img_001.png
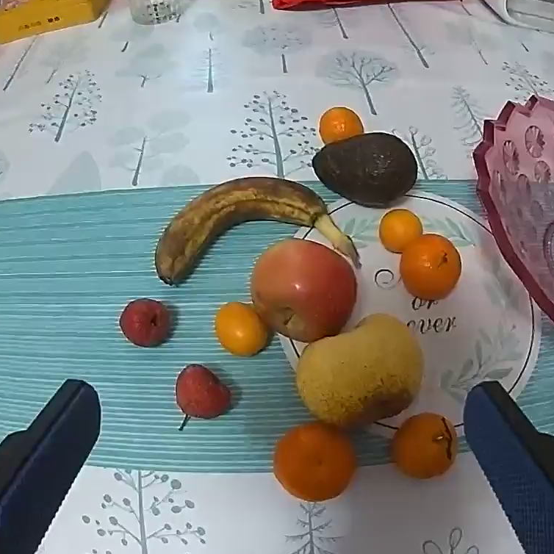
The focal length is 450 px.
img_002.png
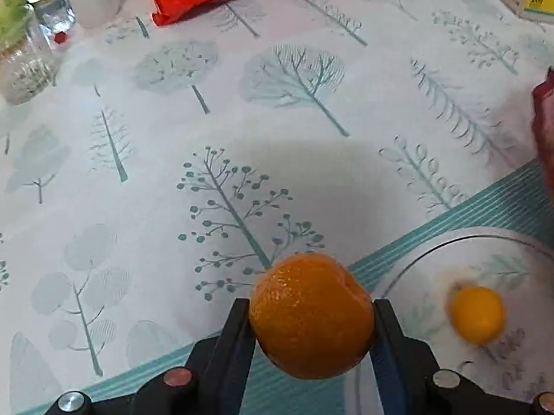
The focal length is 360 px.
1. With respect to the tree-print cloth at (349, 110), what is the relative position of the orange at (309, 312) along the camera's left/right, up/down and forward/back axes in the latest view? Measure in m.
0.034 metres left; 0.112 metres down; 0.184 metres back
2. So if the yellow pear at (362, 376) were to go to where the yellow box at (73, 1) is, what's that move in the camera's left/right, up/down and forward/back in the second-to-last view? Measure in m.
0.336 metres left; 0.431 metres up; 0.309 metres forward
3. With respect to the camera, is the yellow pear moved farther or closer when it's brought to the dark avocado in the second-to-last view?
Farther
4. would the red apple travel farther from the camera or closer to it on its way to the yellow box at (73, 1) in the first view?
Farther
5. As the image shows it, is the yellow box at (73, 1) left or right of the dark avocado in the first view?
Left
